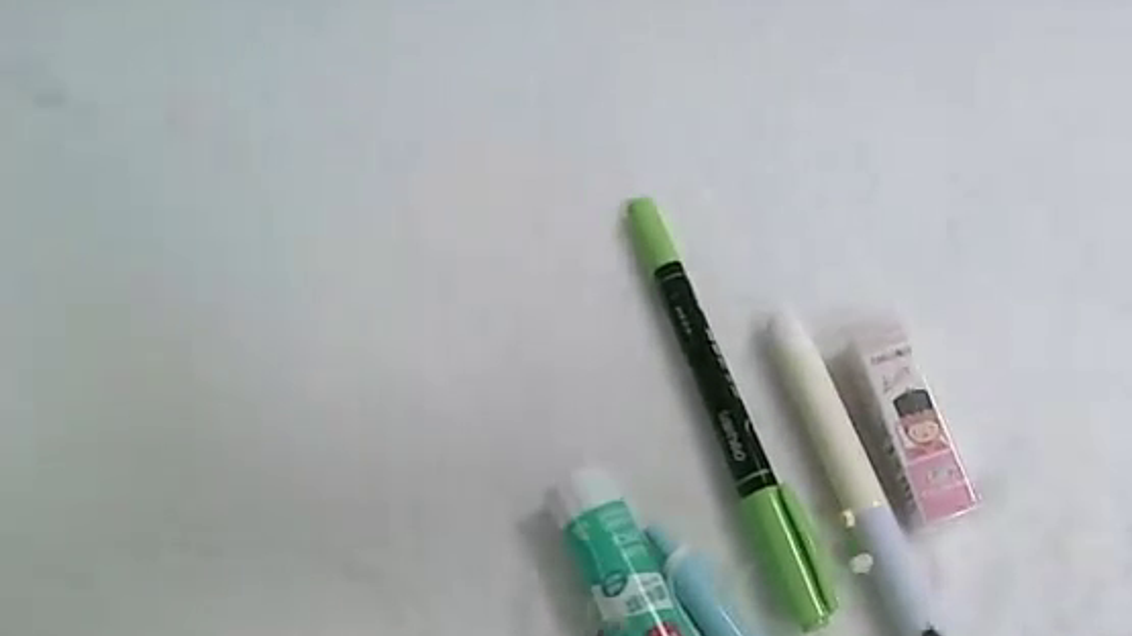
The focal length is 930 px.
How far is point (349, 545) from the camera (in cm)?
23.4
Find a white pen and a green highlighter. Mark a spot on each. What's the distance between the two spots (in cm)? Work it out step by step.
White pen: pixel (863, 506), depth ~ 22.4 cm
Green highlighter: pixel (796, 563), depth ~ 22.1 cm
Gap in the image plane ~ 2.1 cm
Depth gap = 22.4 - 22.1 = 0.3 cm
Total distance = sqrt(gap in the image plane**2 + depth gap**2) = sqrt(2.1**2 + 0.3**2) = 2.1 cm
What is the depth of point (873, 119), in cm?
24.2
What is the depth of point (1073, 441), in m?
0.23
